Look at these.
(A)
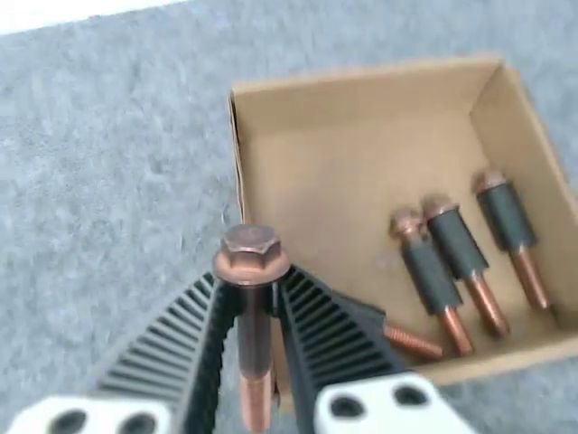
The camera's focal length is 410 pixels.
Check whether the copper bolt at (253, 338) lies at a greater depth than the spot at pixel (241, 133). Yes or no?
No.
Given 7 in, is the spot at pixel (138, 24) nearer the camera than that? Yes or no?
No.
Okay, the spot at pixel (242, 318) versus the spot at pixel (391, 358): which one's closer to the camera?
The spot at pixel (391, 358).
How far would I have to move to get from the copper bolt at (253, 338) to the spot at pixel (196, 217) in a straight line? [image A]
4.9 in.
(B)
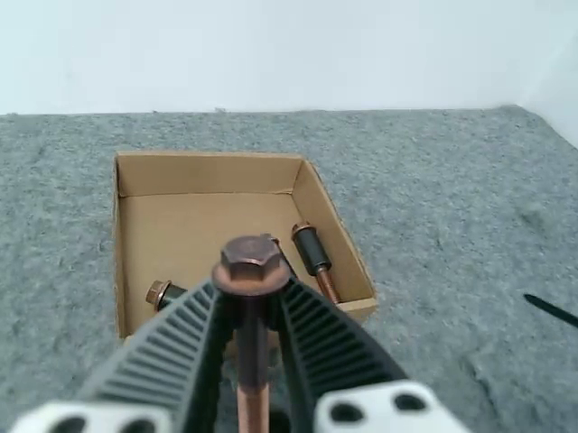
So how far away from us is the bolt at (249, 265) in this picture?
4.1 in.
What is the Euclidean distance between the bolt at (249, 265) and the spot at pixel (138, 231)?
8.7 in.
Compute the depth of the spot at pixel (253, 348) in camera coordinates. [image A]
4.8 in.
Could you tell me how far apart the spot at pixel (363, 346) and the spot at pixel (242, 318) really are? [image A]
1.6 in.
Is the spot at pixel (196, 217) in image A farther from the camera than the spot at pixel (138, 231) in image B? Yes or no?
No.
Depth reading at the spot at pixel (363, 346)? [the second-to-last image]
3.5 in.
